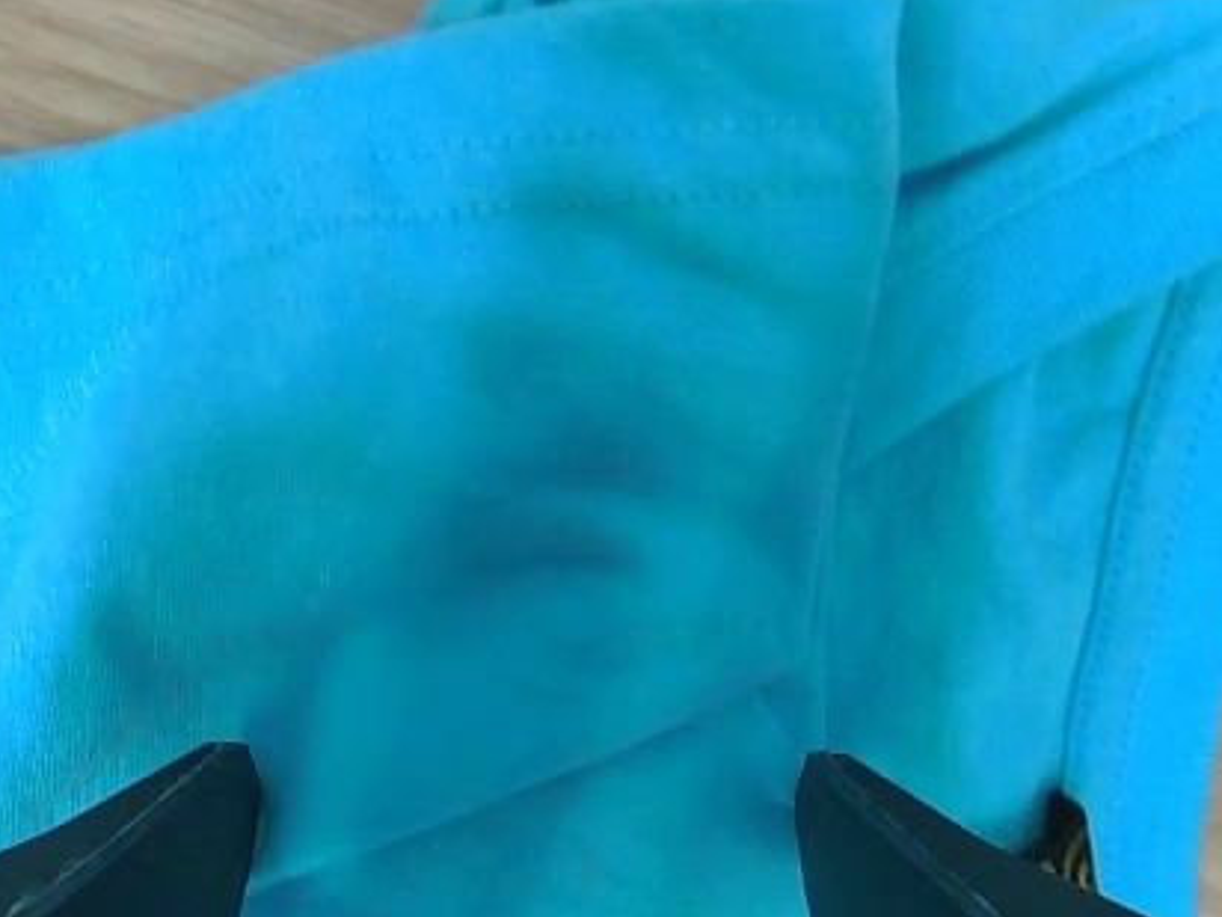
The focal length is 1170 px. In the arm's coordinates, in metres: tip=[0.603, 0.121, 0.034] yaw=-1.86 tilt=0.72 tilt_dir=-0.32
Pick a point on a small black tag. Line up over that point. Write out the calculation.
Small black tag: pixel (1063, 826)
Where the gripper would land: (516, 774)
Gap right in the image ≈ 0.075 m
Gap up in the image ≈ -0.009 m
Image right, in the arm's axes = (cos(yaw), sin(yaw)) = (cos(-1.86), sin(-1.86)) = (-0.285, -0.958)
Image up, in the arm's axes = (-sin(yaw), cos(yaw)) = (0.958, -0.285)
Move = gap right × image right + gap up × image up = 0.075 × (-0.285, -0.958) + (-0.009) × (0.958, -0.285) = (-0.030, -0.069) m
New position = tip + move = (0.603, 0.121) + (-0.030, -0.069) = (0.573, 0.052) m
Length of the move = √((-0.030)² + (-0.069)²) = 0.075 m
Lined up before moving (within 0.02 m)? 0.075 ≥ 0.02, so no
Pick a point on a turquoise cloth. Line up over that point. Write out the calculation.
Turquoise cloth: pixel (683, 369)
Where the gripper would land: (516, 774)
Gap right in the image ≈ 0.019 m
Gap up in the image ≈ 0.051 m
Image right, in the arm's axes = (cos(yaw), sin(yaw)) = (cos(-1.86), sin(-1.86)) = (-0.285, -0.958)
Image up, in the arm's axes = (-sin(yaw), cos(yaw)) = (0.958, -0.285)
Move = gap right × image right + gap up × image up = 0.019 × (-0.285, -0.958) + 0.051 × (0.958, -0.285) = (0.043, -0.033) m
New position = tip + move = (0.603, 0.121) + (0.043, -0.033) = (0.646, 0.088) m
Length of the move = √(0.043² + (-0.033)²) = 0.054 m
Lined up before moving (within 0.02 m)? 0.054 ≥ 0.02, so no
